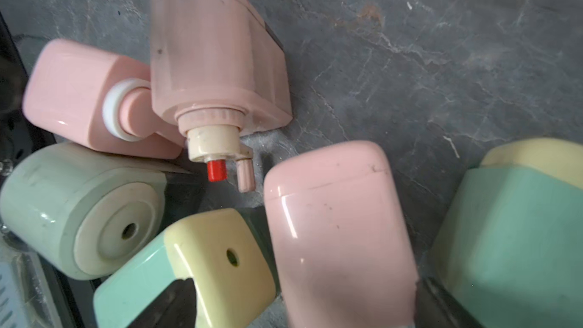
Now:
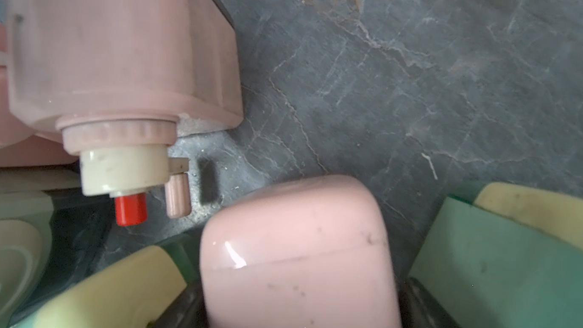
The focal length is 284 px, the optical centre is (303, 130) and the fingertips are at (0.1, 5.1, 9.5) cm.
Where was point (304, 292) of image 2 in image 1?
[331, 207]
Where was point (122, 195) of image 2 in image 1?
[211, 159]
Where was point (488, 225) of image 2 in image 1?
[483, 176]
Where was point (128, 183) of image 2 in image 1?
[215, 149]
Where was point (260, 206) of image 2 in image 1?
[300, 158]
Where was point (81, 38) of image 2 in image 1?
[190, 58]
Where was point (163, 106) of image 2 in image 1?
[235, 98]
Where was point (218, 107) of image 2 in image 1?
[272, 104]
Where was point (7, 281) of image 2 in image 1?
[142, 224]
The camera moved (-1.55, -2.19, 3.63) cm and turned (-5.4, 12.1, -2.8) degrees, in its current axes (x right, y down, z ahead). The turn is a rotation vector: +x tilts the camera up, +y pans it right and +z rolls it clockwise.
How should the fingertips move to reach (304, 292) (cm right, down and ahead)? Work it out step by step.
In image 1: (331, 207)
Lens distortion: small
Without the rotation = (331, 207) rotated by (5.4, -12.1, 2.8) degrees = (268, 179)
Shift in y = 179 − 292 = -113 px
Pixels from centre = 179 − 130 = 49 px
Depth = (focal length × move down − pixels from centre × move ahead) / shift = (284 × (-2.19) − 49 × 3.63) / (-113) = (-621.96 − 177.87) / (-113) = -799.83 / (-113) = 7.1 cm
Right of the camera ≈ 0.0 cm
Down from the camera ≈ 3.8 cm
Offset = (right, down, depth) − fingertips = (0.0, 3.8, 7.1) − (0.1, 5.1, 9.5) = (-0.1, -1.3, -2.4) cm
Between the fingers? no
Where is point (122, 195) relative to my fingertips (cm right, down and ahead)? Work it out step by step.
In image 1: (211, 159)
Lens distortion: small
Without the rotation = (211, 159) rotated by (5.4, -12.1, 2.8) degrees = (139, 127)
Shift in y = 127 − 195 = -68 px
Pixels from centre = 127 − 130 = -3 px
Depth = (focal length × move down − pixels from centre × move ahead) / shift = (284 × (-2.19) − (-3) × 3.63) / (-68) = (-621.96 − (-10.89)) / (-68) = -611.07 / (-68) = 9.0 cm
Right of the camera ≈ -5.7 cm
Down from the camera ≈ 1.9 cm
Offset = (right, down, depth) − fingertips = (-5.7, 1.9, 9.0) − (0.1, 5.1, 9.5) = (-5.8, -3.2, -0.5) cm
Between the fingers? no
